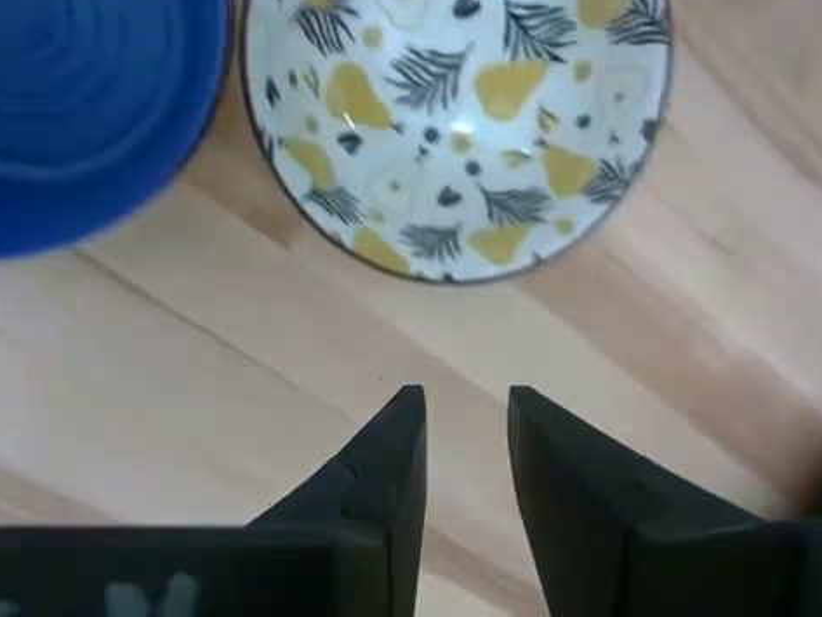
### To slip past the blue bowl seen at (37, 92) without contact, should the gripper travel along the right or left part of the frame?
Right.

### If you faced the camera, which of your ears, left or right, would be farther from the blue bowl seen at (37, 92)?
Left.

